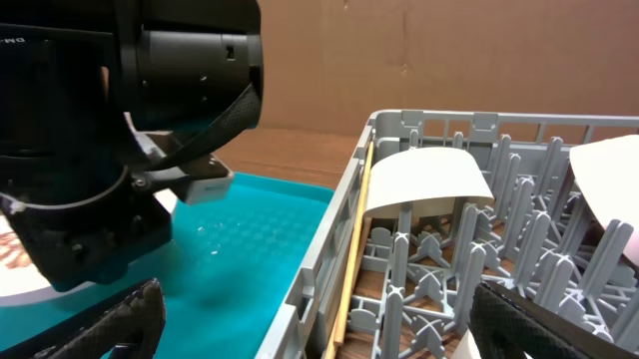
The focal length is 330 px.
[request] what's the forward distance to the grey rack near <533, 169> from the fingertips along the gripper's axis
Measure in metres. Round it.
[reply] Approximately 0.32 metres.
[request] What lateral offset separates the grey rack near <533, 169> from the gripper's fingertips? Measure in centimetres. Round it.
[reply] Right 28 centimetres.
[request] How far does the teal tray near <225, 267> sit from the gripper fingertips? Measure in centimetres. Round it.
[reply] Approximately 28 centimetres.
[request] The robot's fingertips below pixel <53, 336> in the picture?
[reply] No.
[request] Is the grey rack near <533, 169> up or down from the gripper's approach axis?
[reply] Down.
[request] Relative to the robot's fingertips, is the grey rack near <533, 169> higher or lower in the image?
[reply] Higher.
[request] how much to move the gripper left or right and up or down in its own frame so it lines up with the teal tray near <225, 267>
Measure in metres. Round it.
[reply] Left 0.10 metres / down 0.16 metres.
